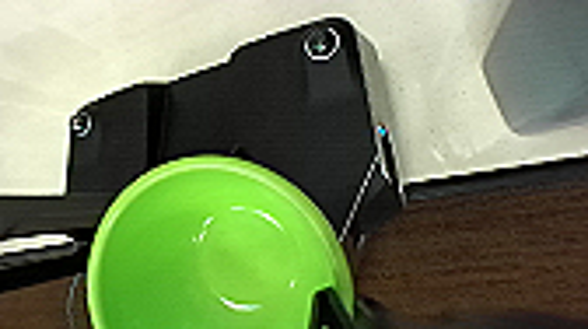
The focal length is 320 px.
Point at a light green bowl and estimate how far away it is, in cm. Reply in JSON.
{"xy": [218, 253], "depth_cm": 17.8}
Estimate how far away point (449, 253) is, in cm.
66.5
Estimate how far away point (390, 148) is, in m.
0.493
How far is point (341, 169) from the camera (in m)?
0.446
